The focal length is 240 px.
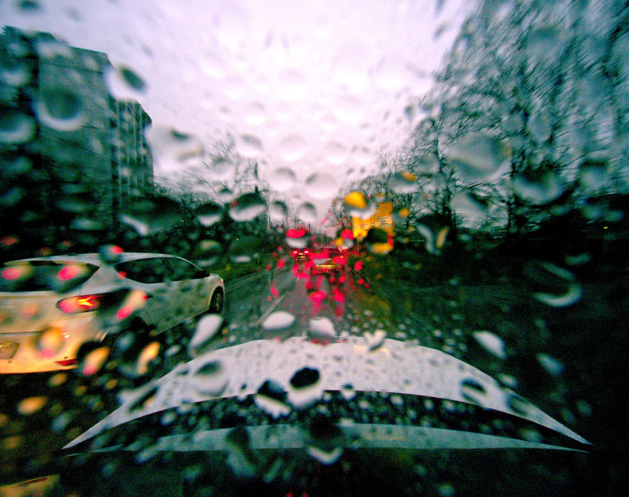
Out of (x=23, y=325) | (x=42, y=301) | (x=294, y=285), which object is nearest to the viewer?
(x=23, y=325)

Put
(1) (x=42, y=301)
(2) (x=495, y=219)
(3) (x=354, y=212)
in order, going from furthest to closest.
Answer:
(2) (x=495, y=219)
(3) (x=354, y=212)
(1) (x=42, y=301)

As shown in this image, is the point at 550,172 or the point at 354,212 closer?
the point at 550,172

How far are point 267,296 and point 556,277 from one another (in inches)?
407

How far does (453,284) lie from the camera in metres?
8.64

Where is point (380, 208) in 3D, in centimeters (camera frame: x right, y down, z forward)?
(541, -331, 2053)

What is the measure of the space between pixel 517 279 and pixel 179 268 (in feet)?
35.4

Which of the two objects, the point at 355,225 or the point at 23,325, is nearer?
the point at 23,325

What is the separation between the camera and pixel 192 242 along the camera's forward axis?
50523mm

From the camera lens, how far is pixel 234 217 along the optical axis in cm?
3559

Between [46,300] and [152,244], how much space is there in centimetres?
4321

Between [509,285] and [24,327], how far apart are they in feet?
34.2

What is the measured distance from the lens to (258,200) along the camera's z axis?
19.6m

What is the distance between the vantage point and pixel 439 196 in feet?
62.3

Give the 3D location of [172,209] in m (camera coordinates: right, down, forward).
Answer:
(-15.23, -3.89, 24.51)

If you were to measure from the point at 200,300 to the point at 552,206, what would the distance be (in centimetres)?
1676

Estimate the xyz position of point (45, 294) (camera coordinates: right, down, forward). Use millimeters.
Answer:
(-2618, 447, 2250)

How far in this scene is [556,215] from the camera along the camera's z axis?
12285 millimetres

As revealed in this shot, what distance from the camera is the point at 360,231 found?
20.8m

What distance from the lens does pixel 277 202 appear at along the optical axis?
978 inches

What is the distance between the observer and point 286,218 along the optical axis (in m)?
34.2

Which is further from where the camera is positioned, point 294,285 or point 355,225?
point 355,225

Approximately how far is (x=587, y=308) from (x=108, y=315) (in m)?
8.17
